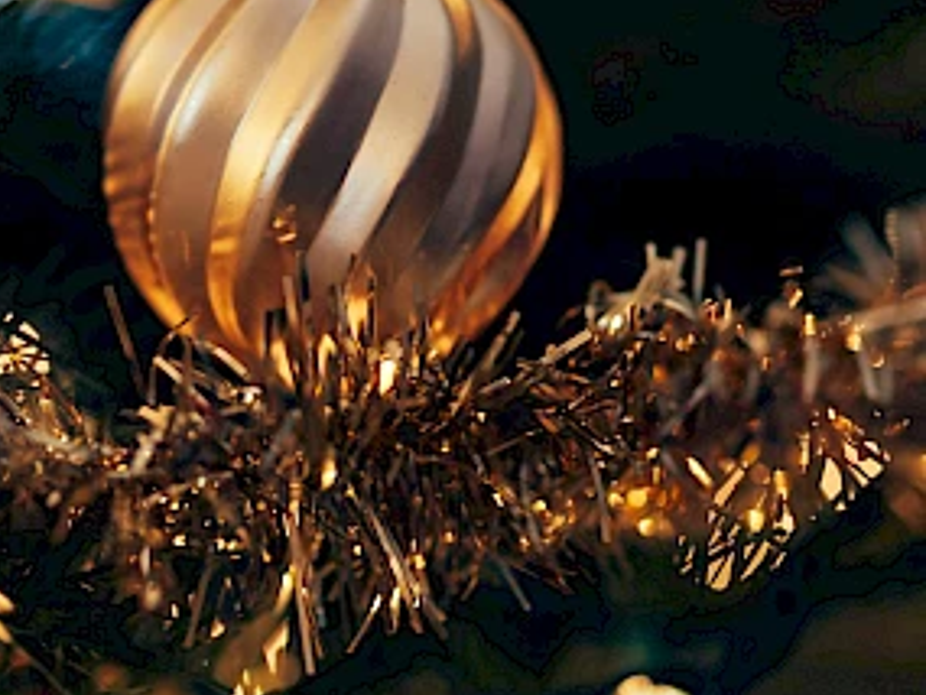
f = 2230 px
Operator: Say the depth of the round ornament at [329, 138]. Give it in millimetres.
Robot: ~268 millimetres.
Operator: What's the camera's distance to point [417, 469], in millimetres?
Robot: ~241 millimetres.
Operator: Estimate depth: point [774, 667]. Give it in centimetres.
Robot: ~36.5 centimetres.
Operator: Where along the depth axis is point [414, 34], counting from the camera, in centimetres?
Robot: ~27.3 centimetres.
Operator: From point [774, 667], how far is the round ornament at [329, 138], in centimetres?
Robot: ~14.5 centimetres.
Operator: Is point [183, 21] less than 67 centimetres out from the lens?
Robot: Yes.
